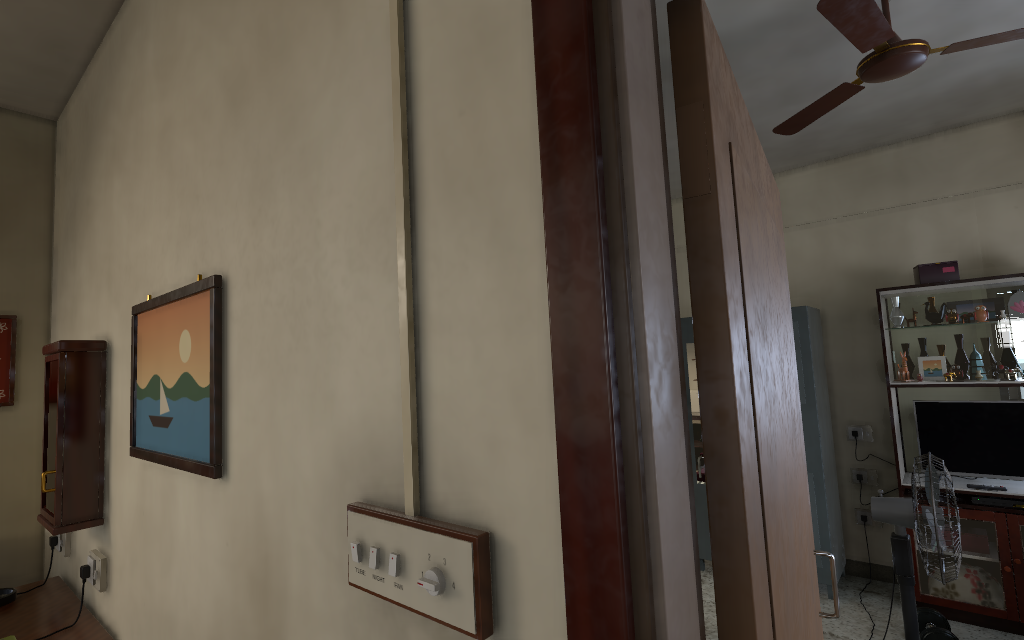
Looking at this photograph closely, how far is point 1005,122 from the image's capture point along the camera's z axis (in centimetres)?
314.9

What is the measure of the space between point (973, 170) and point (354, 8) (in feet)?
13.20

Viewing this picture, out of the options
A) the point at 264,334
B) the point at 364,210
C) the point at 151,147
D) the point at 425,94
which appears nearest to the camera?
the point at 425,94

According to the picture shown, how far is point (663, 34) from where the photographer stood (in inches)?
86.44

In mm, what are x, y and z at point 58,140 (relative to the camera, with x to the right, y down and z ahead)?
(-2342, -927, 2614)

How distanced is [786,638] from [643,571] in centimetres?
40.3

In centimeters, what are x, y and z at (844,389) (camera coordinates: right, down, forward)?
(239.8, 50.1, 365.1)

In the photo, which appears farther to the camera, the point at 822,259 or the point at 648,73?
the point at 822,259

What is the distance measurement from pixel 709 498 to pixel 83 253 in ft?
8.58

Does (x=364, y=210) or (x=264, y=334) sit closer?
(x=364, y=210)

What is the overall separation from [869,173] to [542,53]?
399.5 centimetres

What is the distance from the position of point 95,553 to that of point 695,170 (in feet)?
7.45

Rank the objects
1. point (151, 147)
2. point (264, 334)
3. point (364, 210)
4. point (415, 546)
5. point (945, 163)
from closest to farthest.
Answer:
point (415, 546)
point (364, 210)
point (264, 334)
point (151, 147)
point (945, 163)

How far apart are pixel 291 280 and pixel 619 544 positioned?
2.528 feet

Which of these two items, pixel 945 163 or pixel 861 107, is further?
pixel 945 163

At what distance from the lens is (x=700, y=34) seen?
0.61 m

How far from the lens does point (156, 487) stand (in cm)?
143.4

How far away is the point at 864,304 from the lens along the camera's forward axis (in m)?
3.59

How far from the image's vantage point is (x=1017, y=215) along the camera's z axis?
311.0 centimetres

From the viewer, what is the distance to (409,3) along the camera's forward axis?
76.2 cm

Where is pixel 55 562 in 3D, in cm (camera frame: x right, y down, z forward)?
(-207.3, 110.1, 229.9)

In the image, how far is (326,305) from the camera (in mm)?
884

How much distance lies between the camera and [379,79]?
805 millimetres
